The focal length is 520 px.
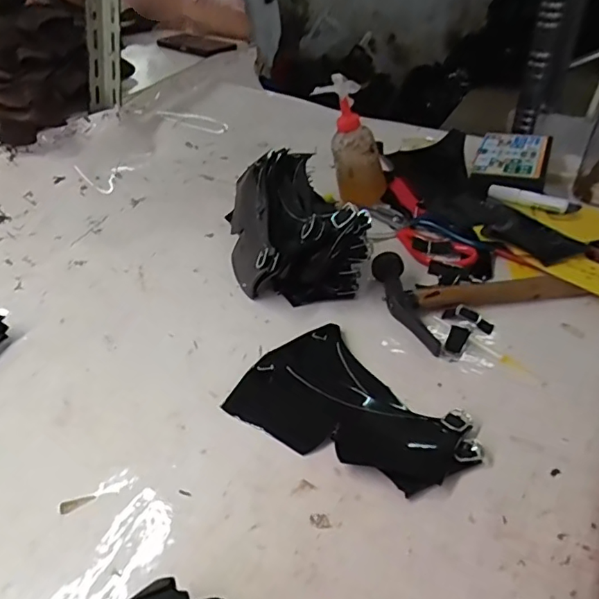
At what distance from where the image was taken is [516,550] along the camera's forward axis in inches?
13.73

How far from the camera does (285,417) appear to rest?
1.420 feet

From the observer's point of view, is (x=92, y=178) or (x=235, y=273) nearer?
(x=235, y=273)

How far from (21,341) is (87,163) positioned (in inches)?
13.03

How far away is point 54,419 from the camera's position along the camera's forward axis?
1.453 feet

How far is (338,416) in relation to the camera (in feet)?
1.410

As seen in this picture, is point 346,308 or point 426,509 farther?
point 346,308

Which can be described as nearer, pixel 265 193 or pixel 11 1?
pixel 265 193

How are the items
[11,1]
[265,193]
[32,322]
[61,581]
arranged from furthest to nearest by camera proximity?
1. [11,1]
2. [265,193]
3. [32,322]
4. [61,581]

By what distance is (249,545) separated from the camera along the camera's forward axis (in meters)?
0.353

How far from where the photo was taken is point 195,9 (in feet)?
3.831

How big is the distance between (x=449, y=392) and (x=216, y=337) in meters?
0.228

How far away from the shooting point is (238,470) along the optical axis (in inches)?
15.73

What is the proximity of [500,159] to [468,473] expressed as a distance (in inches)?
19.57

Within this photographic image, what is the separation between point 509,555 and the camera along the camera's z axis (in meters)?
0.346

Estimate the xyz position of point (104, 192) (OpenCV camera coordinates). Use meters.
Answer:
(-0.277, -0.152, 0.736)

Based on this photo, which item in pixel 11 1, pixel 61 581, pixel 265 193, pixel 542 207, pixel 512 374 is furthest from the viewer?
pixel 11 1

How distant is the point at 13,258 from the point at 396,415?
489 mm

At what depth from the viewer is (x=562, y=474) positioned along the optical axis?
394 millimetres

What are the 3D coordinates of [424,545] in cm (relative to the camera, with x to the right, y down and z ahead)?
(8.5, 16.7, 35.3)

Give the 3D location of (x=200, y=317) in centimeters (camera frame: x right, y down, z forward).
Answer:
(-10.3, 1.9, 54.0)

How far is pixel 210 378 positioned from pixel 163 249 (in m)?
0.233

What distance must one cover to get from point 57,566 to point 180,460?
105mm
